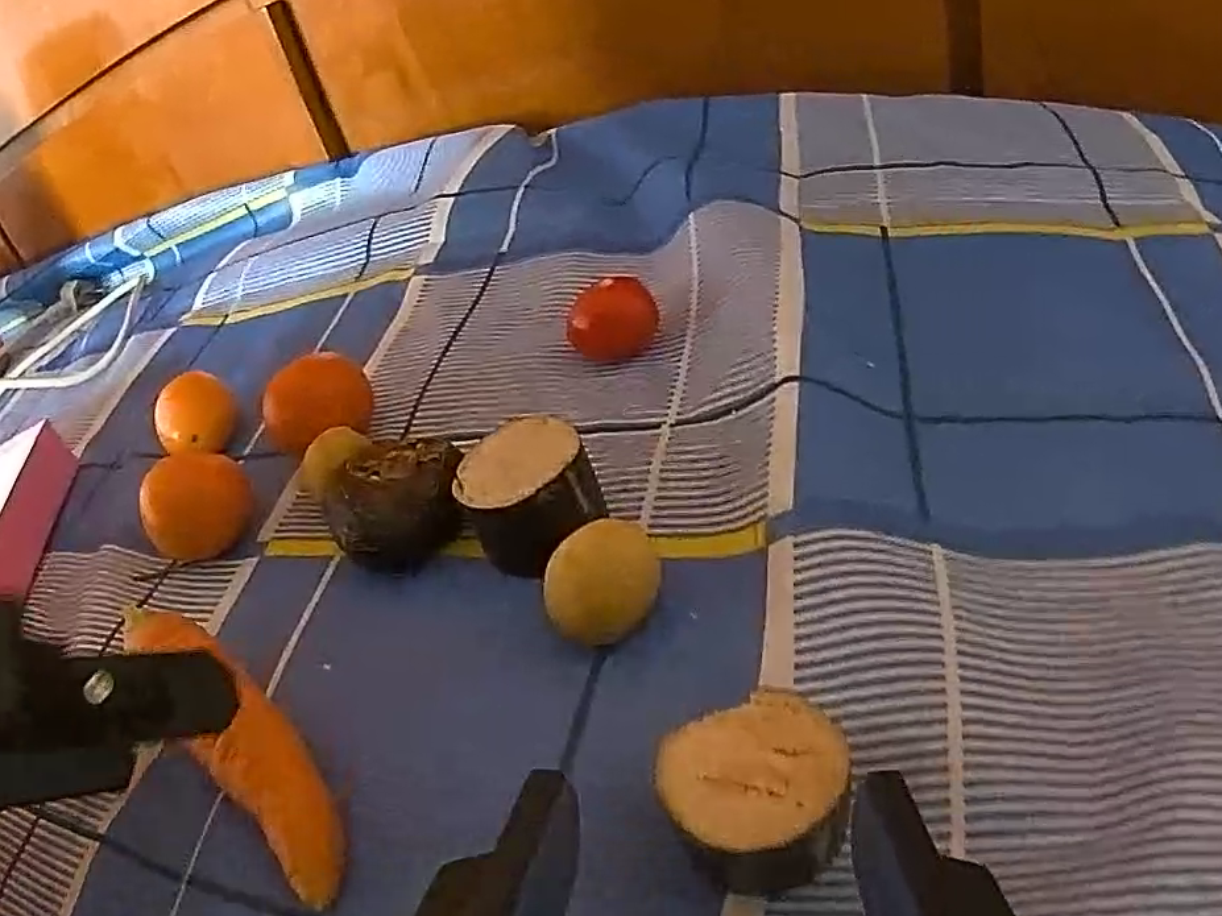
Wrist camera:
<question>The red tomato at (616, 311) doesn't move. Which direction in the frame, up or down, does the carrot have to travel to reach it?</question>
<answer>up</answer>
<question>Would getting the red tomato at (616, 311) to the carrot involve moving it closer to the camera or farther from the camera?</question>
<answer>closer</answer>
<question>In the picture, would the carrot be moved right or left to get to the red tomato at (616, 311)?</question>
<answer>right</answer>
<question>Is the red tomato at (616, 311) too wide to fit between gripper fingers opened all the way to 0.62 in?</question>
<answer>yes</answer>
